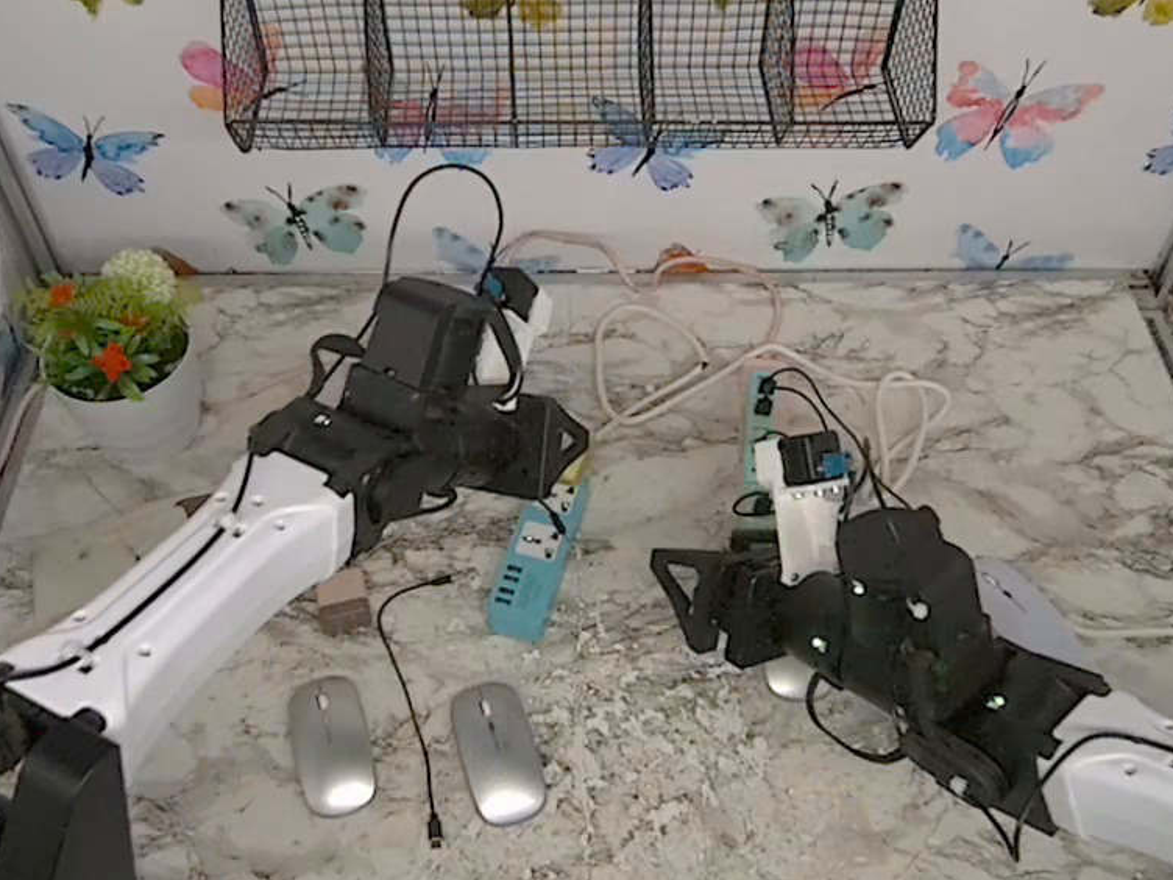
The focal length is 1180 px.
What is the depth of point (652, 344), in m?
1.186
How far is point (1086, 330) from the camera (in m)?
1.199
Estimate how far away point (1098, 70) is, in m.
1.070
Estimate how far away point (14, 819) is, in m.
0.436
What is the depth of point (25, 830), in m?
0.435
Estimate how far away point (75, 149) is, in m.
1.150
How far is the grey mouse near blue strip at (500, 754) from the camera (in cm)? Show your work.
Physical size: about 11.1 cm
Endpoints: (482, 681), (518, 826)
Size in the image = sqrt((518 - 482)^2 + (826 - 681)^2) = 149 px
Distance from the camera = focal length * physical size / size in the image = 1180 * 11.1 / 149 = 87.9 cm
